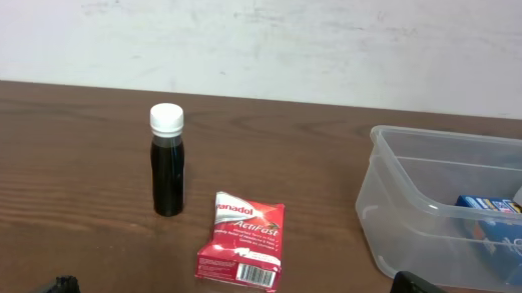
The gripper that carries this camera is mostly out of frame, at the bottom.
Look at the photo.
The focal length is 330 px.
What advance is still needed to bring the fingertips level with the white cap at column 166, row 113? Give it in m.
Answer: Approximately 0.208 m
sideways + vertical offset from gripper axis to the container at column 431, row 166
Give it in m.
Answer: Right: 0.211 m; down: 0.067 m
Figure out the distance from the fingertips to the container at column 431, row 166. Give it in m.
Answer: Approximately 0.324 m
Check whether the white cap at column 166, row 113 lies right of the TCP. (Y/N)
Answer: N
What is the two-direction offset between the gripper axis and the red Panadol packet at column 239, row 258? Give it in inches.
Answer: Right: 0.4 in; down: 4.2 in
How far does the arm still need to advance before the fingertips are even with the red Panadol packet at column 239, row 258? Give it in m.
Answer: Approximately 0.139 m
